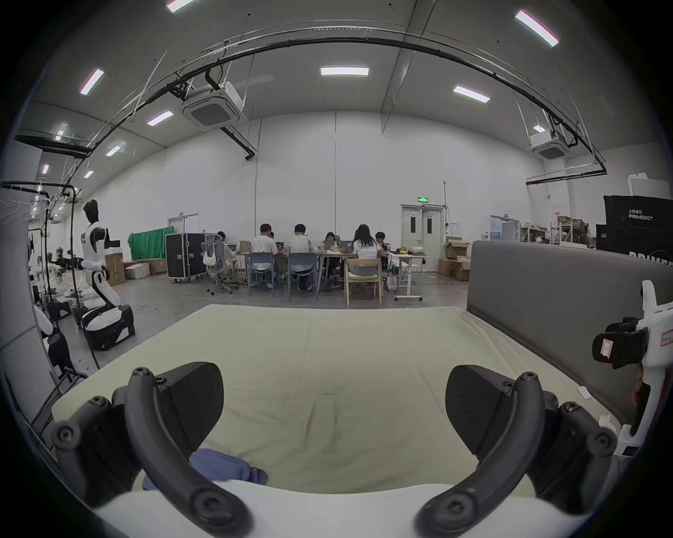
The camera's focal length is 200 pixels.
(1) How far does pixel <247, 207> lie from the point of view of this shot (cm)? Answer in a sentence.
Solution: It's roughly 590 cm from the lens.
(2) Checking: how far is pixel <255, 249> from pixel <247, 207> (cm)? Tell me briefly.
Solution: About 335 cm, straight-line.
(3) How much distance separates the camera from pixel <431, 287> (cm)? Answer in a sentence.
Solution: I'd say 417 cm.
